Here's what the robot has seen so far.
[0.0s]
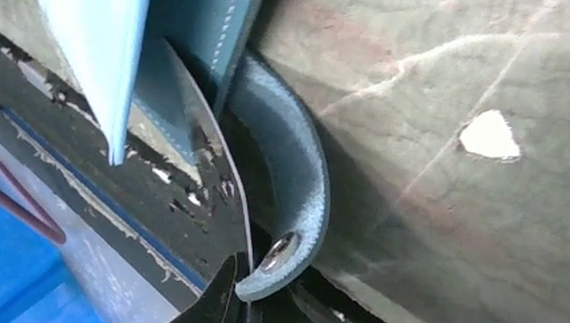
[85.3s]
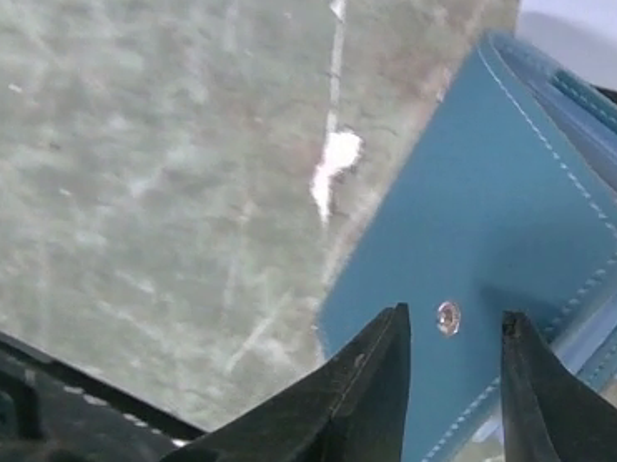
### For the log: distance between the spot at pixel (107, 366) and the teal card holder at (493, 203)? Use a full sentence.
From the spot at pixel (107, 366) to the teal card holder at (493, 203) it is 22.1 cm.

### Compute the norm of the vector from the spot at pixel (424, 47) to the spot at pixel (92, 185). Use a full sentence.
As the crow flies, the spot at pixel (424, 47) to the spot at pixel (92, 185) is 15.7 cm.

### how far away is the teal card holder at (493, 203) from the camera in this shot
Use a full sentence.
The camera's distance to the teal card holder at (493, 203) comes out to 16.0 cm.

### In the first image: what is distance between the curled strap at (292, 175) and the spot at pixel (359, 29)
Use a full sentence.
A straight line from the curled strap at (292, 175) to the spot at pixel (359, 29) would be 4.2 cm long.

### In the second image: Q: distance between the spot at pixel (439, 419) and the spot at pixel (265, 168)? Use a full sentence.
The spot at pixel (439, 419) and the spot at pixel (265, 168) sit about 11.2 cm from each other.

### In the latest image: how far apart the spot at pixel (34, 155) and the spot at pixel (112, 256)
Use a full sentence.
Taking depth into account, the spot at pixel (34, 155) and the spot at pixel (112, 256) are 5.3 cm apart.

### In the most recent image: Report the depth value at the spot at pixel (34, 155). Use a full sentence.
The camera is separated from the spot at pixel (34, 155) by 32.2 cm.

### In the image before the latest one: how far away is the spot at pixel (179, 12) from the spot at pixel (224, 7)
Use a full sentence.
The real-world distance between the spot at pixel (224, 7) and the spot at pixel (179, 12) is approximately 1.7 cm.

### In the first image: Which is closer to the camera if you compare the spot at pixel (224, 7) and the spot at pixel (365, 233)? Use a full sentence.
The spot at pixel (224, 7) and the spot at pixel (365, 233) differ in depth, and the closer of them is the spot at pixel (224, 7).

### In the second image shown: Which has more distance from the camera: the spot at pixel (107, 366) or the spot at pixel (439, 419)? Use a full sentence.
Of the pair the spot at pixel (439, 419) and the spot at pixel (107, 366), the one farther out is the spot at pixel (107, 366).

